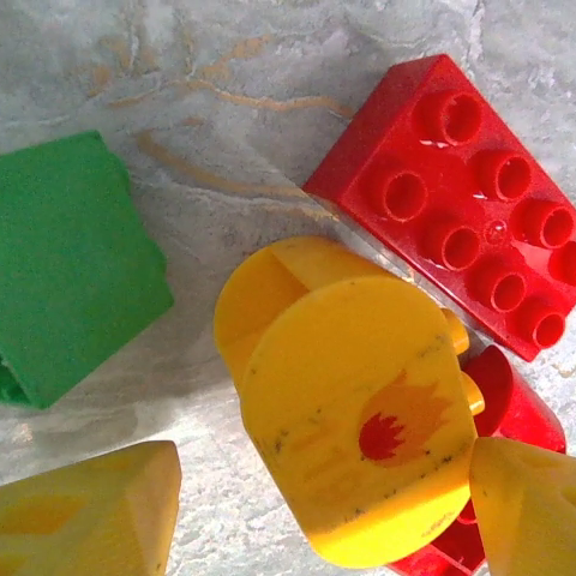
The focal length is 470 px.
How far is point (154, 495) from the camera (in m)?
0.08
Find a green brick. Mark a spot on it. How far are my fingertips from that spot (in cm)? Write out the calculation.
Where the fingertips would meet: pixel (323, 465), depth ≈ 9.3 cm
Green brick: pixel (45, 267), depth ≈ 6.3 cm
Forward = object depth - fingertip depth = 6.3 - 9.3 = -3.0 cm
Right of the fingertips ≈ -3.8 cm
Down from the fingertips ≈ -3.8 cm
Total distance = sqrt(forward^2 + right^2 + down^2) = sqrt((-3.0)^2 + (-3.8)^2 + (-3.8)^2) = 6.2 cm
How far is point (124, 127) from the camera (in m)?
0.08
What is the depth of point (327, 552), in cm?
8.8
